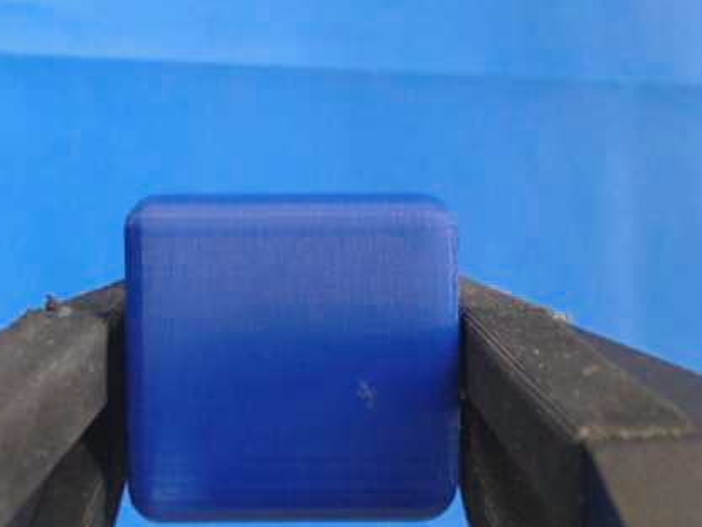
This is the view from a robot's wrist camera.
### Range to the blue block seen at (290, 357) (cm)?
13.7 centimeters

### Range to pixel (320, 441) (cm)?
13.7 centimeters

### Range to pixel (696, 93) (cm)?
38.7 centimeters

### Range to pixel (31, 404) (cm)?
11.1 centimeters

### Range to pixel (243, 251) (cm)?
13.6 centimeters

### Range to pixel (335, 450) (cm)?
13.7 centimeters

